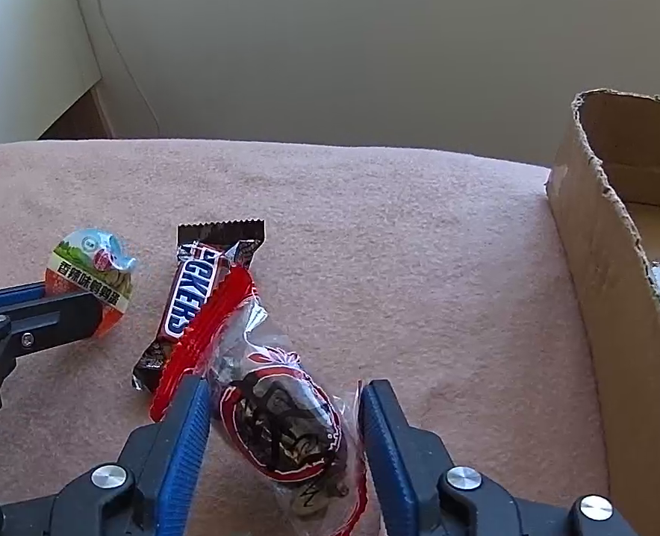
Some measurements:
point (92, 209) depth (from camera)	23.9cm
distance the cardboard box located at (629, 281) to point (92, 209)	26.1cm
camera depth of the cardboard box located at (629, 281)	12.2cm
point (279, 139) minus point (239, 187) depth	47.1cm
excess range of point (463, 96) relative to point (622, 98)	42.8cm
point (81, 126) depth value	71.1cm
